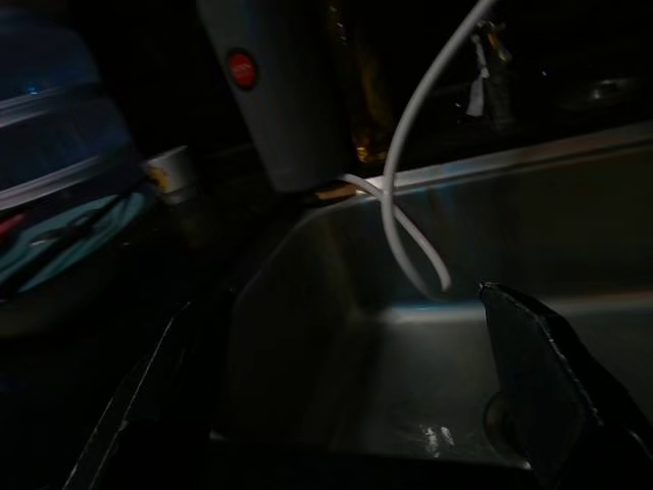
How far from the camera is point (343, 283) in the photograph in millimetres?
551

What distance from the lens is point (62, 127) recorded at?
0.603m

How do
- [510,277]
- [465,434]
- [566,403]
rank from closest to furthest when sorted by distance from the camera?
[566,403] → [465,434] → [510,277]

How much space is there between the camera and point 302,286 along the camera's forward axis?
50.1 cm

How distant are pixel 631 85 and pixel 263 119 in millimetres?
411

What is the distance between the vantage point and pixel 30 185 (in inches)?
23.21

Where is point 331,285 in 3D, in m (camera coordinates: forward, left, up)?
(0.540, -0.005, -0.062)

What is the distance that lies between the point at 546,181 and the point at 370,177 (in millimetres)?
205

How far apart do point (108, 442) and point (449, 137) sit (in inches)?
21.12

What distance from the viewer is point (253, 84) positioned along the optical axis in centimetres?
47.7

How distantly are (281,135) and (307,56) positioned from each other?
0.310 ft

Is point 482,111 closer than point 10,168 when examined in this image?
Yes

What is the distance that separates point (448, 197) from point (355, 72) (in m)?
0.188

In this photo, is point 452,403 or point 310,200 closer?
point 452,403

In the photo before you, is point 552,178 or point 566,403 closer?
point 566,403

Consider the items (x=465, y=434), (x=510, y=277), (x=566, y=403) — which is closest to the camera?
(x=566, y=403)

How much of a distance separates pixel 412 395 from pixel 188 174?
492 millimetres

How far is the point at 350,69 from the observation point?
50.0cm

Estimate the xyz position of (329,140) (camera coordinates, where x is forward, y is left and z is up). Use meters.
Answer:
(0.518, -0.003, 0.122)

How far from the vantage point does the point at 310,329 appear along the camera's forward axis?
50.7 cm

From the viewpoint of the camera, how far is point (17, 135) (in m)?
0.581

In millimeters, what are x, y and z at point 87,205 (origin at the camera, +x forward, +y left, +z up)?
(497, 289, 39)

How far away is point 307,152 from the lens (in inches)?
20.22
